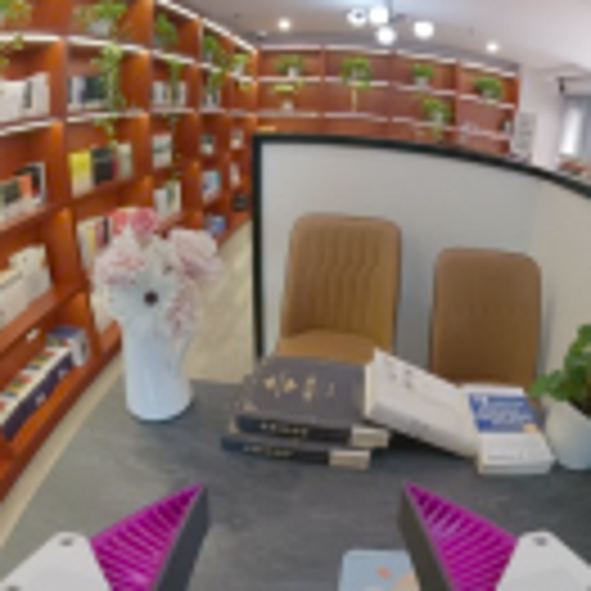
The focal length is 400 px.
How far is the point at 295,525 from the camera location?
47.1 cm

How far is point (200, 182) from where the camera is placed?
10.445ft

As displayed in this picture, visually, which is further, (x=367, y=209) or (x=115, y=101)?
(x=115, y=101)

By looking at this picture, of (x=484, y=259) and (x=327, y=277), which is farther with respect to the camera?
(x=327, y=277)

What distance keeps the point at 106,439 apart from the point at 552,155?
16.421 feet

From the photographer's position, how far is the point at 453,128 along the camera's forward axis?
4.09m

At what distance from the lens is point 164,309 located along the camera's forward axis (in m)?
0.53

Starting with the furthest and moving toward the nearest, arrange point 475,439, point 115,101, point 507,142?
1. point 507,142
2. point 115,101
3. point 475,439

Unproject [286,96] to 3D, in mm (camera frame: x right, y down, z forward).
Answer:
(-111, -2402, 4324)

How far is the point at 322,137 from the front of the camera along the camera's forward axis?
1.40 meters

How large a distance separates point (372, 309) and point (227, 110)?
3.16 meters

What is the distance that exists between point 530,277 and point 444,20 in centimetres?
287.5

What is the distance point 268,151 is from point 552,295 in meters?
1.18

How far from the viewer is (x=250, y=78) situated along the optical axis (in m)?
4.09

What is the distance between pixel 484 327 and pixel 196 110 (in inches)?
109.78

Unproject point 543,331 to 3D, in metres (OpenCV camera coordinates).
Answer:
(0.916, 0.110, 1.247)

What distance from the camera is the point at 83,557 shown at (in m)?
0.08

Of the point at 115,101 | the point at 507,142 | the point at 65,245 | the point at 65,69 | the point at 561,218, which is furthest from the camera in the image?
the point at 507,142

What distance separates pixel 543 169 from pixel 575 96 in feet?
10.85

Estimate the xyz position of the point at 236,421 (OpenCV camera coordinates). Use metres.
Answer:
(-0.092, 0.196, 0.591)

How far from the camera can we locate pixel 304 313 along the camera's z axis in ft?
4.75

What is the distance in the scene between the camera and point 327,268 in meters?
1.42

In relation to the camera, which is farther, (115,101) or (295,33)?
(295,33)
